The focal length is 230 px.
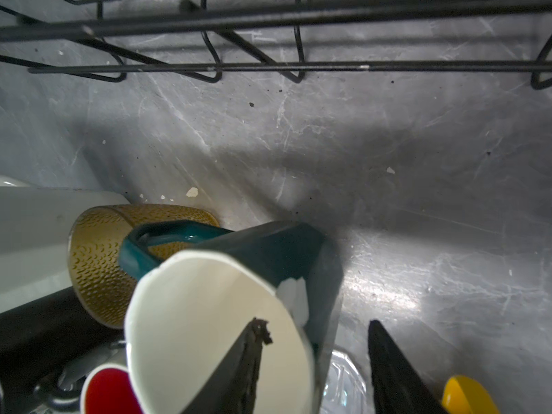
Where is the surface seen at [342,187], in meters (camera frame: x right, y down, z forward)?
(0.052, -0.014, 0.172)

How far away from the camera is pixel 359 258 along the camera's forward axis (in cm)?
17.3

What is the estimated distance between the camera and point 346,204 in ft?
0.565

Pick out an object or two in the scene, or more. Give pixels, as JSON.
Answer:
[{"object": "teal mug", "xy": [216, 304]}]

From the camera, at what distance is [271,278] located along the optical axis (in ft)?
0.269

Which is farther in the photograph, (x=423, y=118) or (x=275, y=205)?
(x=275, y=205)

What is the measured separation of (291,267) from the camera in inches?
3.70

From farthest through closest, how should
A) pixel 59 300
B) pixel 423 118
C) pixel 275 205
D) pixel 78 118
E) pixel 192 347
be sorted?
pixel 78 118 > pixel 59 300 > pixel 275 205 > pixel 423 118 > pixel 192 347

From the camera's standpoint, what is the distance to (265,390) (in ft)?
0.351

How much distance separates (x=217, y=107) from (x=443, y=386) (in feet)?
0.899

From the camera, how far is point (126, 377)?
19.2 centimetres

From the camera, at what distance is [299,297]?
8.4 cm

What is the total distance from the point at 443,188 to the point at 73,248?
0.249m

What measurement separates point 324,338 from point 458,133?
0.477ft

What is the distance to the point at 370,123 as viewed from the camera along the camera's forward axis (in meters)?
0.158

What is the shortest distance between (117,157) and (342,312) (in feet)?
0.862

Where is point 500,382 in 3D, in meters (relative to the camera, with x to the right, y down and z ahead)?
(0.156, 0.116, 0.142)

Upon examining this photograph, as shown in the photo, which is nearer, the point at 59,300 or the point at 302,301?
the point at 302,301
